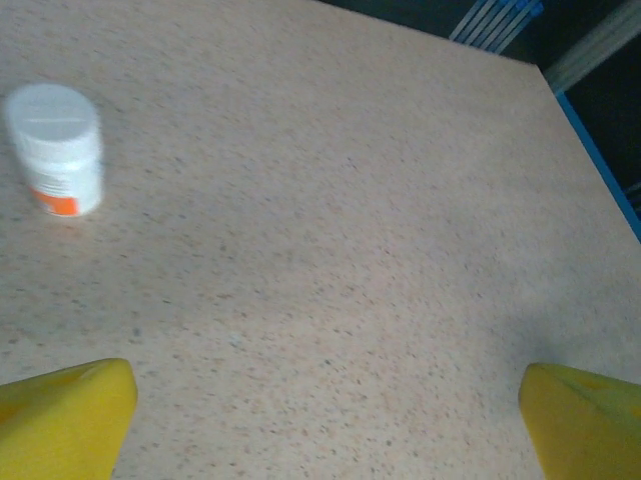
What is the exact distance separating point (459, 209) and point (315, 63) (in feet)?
0.773

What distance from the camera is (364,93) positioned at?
463 millimetres

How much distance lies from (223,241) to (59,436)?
0.782 ft

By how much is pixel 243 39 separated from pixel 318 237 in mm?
239

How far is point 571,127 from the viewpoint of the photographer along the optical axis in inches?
26.68

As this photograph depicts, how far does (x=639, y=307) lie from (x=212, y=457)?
569 millimetres

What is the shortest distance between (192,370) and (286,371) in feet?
0.215

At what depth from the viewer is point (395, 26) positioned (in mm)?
567

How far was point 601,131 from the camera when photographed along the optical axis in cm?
69.8

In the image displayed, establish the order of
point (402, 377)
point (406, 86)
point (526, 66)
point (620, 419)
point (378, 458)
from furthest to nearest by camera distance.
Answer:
1. point (526, 66)
2. point (406, 86)
3. point (402, 377)
4. point (378, 458)
5. point (620, 419)

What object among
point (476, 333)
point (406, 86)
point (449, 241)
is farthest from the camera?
point (406, 86)

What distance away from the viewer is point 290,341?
29.1cm

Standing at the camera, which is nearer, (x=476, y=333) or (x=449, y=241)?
(x=476, y=333)

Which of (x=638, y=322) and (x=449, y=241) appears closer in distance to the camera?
(x=449, y=241)

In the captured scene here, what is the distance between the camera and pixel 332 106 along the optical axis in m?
0.429

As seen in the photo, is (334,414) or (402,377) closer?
(334,414)

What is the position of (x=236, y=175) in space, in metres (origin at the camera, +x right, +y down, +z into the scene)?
(-0.072, -0.055, 0.335)

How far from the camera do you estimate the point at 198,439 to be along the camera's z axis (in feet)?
0.781

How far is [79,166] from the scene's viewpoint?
0.721 ft

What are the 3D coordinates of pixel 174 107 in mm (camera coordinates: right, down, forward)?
(-127, -115, 339)

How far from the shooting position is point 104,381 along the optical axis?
0.083 metres

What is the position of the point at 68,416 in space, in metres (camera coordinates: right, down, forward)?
(-0.047, 0.033, 0.072)

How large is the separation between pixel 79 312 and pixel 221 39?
0.303m
